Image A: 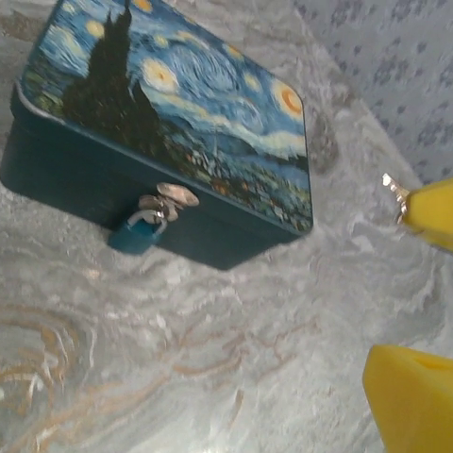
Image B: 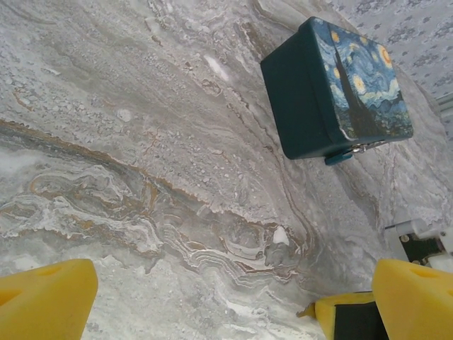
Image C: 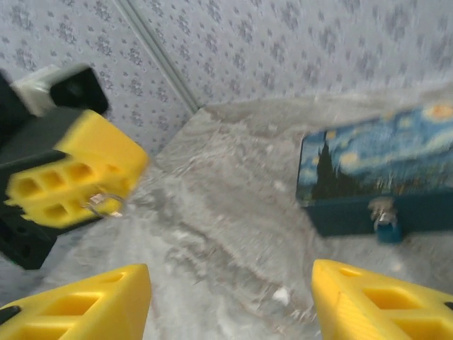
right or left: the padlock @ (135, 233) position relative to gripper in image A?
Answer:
Left
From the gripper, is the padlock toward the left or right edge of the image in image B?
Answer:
Right
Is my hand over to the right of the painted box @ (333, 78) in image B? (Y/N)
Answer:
N
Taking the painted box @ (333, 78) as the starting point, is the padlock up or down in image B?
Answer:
Down
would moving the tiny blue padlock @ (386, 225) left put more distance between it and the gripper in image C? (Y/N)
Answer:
N
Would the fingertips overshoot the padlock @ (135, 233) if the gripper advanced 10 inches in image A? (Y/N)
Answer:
Y
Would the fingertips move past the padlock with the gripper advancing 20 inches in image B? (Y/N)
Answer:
Y
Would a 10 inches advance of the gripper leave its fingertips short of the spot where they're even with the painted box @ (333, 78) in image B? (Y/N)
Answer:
N
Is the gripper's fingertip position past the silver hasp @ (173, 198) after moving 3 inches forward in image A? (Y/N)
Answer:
N
